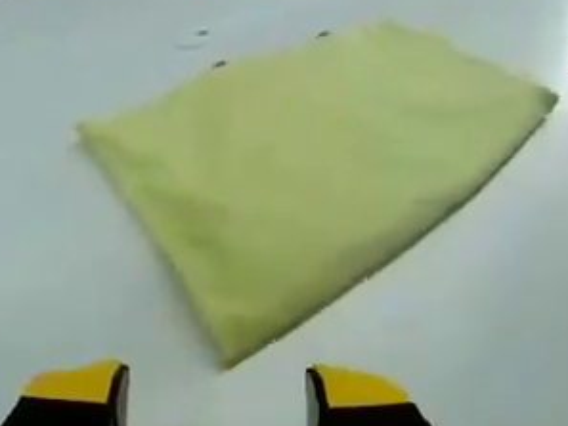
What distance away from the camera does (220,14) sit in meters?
0.439

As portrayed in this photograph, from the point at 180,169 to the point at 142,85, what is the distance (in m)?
0.130

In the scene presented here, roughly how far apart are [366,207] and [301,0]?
0.365 metres

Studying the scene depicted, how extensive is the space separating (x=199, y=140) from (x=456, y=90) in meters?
0.229

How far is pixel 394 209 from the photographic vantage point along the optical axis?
0.230 metres

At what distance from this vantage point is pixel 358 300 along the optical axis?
0.197 metres

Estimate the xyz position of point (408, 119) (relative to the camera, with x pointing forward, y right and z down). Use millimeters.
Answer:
(295, 96, -69)

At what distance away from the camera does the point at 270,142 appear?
26.9cm

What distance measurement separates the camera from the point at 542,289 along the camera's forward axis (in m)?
0.201

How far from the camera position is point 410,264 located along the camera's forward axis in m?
0.213

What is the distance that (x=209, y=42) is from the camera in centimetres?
38.3

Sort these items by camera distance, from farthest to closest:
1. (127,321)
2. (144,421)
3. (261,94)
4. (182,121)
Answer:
(261,94) → (182,121) → (127,321) → (144,421)

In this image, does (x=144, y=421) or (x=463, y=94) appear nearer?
(x=144, y=421)

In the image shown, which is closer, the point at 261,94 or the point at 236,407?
the point at 236,407

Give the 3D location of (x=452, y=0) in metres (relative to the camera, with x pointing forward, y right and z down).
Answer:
(0.533, 0.274, -0.319)

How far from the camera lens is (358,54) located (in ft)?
1.205

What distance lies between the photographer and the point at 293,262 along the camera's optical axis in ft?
0.656

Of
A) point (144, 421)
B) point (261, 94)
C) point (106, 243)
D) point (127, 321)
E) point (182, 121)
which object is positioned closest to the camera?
point (144, 421)

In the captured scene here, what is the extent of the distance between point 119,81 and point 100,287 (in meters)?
0.217

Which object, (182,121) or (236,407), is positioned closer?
(236,407)

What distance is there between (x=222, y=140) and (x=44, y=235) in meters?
0.131

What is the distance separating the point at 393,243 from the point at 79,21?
47.8 centimetres

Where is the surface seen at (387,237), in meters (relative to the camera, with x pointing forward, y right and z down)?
(0.217, 0.056, 0.014)
